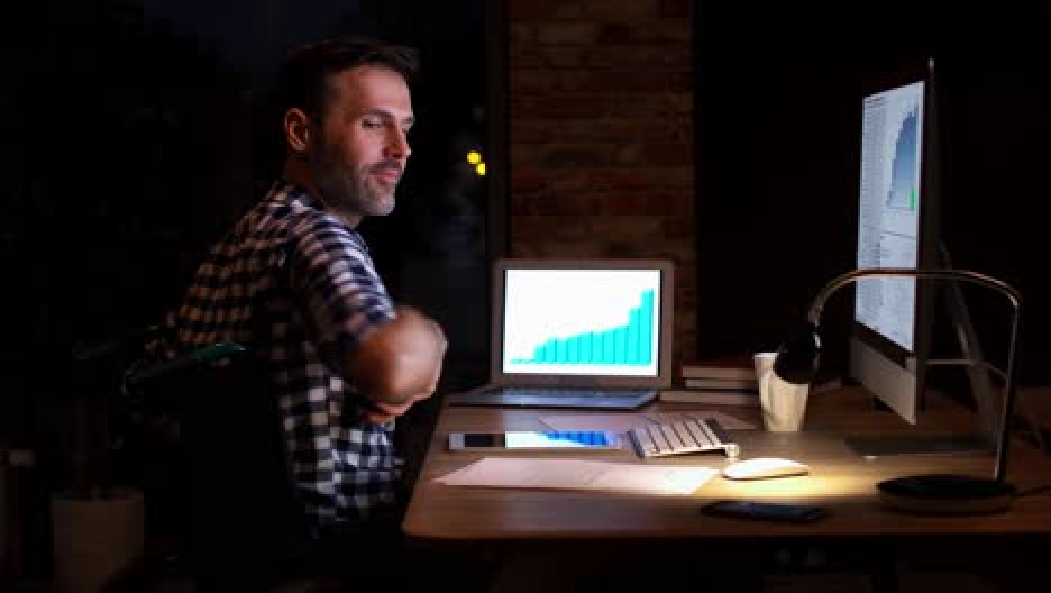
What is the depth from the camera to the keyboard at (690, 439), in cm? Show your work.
Opposite edges: (631, 441), (737, 443)
Physical size parallel to the image plane ≈ 19.1 cm
Apparent size = √((737 − 631)² + (443 − 441)²) = 106 px
Focal length ≈ 1590 px
Depth = focal length × physical size ÷ apparent size = 1590 × 19.1 ÷ 106 = 286.5 cm
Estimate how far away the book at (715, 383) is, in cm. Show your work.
Opposite edges: (683, 383), (757, 384)
Physical size parallel to the image plane ≈ 16.0 cm
Apparent size = √((757 − 683)² + (384 − 383)²) = 74 px
Depth = focal length × physical size ÷ apparent size = 1590 × 16.0 ÷ 74 = 343.8 cm
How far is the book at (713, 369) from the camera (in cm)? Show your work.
Opposite edges: (680, 371), (753, 369)
Physical size parallel to the image plane ≈ 15.8 cm
Apparent size = √((753 − 680)² + (371 − 369)²) = 73 px
Depth = focal length × physical size ÷ apparent size = 1590 × 15.8 ÷ 73 = 344.1 cm
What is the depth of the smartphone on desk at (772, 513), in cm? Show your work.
Opposite edges: (701, 508), (826, 515)
Physical size parallel to the image plane ≈ 17.7 cm
Apparent size = √((826 − 701)² + (515 − 508)²) = 125 px
Depth = focal length × physical size ÷ apparent size = 1590 × 17.7 ÷ 125 = 225.1 cm
